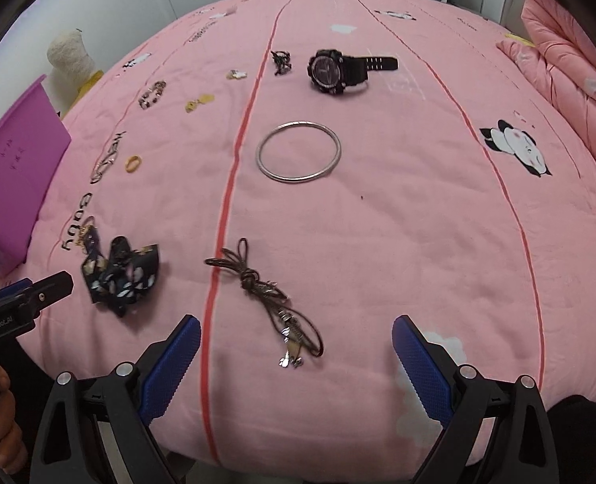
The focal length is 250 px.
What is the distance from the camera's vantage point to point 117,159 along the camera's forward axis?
0.242m

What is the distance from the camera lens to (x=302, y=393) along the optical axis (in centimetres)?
12.1

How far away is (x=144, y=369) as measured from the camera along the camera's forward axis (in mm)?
65

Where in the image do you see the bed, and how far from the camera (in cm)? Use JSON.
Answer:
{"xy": [142, 204], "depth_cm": 19.7}

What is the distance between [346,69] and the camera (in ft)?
0.672

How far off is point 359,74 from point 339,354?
0.262 m

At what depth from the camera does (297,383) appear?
4.87 inches

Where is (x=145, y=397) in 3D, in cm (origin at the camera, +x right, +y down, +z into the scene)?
(-4.9, 4.9, 5.5)

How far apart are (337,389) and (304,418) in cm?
2.6

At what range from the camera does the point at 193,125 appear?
238mm

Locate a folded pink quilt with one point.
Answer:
(564, 65)

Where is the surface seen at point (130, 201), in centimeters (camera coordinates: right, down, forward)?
(-16.8, -4.3, 20.2)

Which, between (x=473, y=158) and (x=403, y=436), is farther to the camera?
(x=473, y=158)

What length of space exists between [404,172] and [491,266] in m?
0.101

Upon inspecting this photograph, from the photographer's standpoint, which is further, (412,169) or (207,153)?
(207,153)

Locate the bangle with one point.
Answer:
(298, 151)

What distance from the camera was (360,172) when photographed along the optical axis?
182 millimetres

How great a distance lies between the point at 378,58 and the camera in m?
0.247

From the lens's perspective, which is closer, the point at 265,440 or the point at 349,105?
the point at 265,440

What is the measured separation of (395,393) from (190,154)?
0.855ft

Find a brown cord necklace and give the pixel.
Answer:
(270,296)
